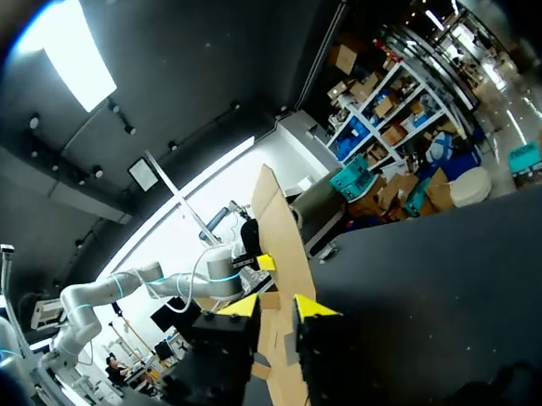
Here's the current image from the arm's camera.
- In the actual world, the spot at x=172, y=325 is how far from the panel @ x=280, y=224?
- Approximately 3.23 meters.
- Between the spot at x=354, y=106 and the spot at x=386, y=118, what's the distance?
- Approximately 0.53 meters.
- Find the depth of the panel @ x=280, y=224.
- Approximately 0.23 meters.
